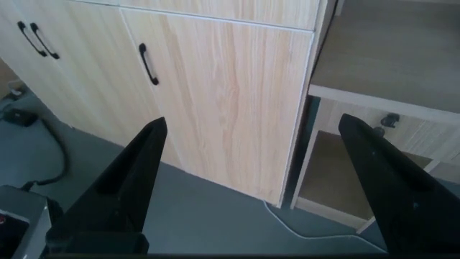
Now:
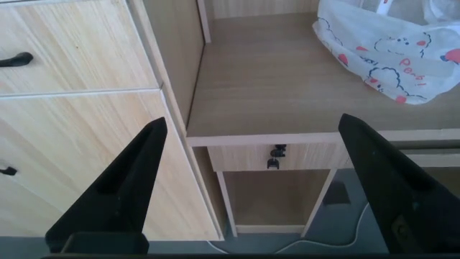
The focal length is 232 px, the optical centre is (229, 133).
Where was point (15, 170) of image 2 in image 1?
[157, 82]
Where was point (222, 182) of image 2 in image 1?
[311, 144]
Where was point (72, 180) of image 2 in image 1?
[192, 102]
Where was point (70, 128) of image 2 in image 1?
[220, 53]
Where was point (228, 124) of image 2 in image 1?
[350, 84]
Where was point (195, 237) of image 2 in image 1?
[258, 193]
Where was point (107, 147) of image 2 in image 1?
[237, 78]
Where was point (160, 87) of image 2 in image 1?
[314, 30]
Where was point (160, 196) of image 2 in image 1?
[253, 140]
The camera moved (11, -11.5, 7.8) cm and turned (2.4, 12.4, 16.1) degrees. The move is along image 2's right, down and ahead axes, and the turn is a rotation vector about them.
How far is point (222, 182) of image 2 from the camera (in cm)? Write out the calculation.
In image 1: (311, 144)
Lens distortion: small
Without the rotation = (311, 144) rotated by (-2.4, -12.4, -16.1) degrees = (260, 138)
Disparity in y = 138 - 182 = -44 px
Pixels from centre = 138 - 133 = 5 px
Depth = (focal length * move down - pixels from centre * move ahead) / disparity = (232 * (-11.5) - 5 * 7.8) / (-44) = (-2668 - 39) / (-44) = -2707 / (-44) = 61.5 cm
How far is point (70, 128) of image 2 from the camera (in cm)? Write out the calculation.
In image 1: (220, 53)
Lens distortion: small
Without the rotation = (220, 53) rotated by (-2.4, -12.4, -16.1) degrees = (148, 73)
Disparity in x = 148 - 70 = 78 px
Pixels from centre = 148 - 229 = -81 px
Depth = (focal length * move right - pixels from centre * move ahead) / disparity = (232 * 11 - (-81) * 7.8) / 78 = (2552 - (-631.8)) / 78 = 3183.8 / 78 = 40.8 cm
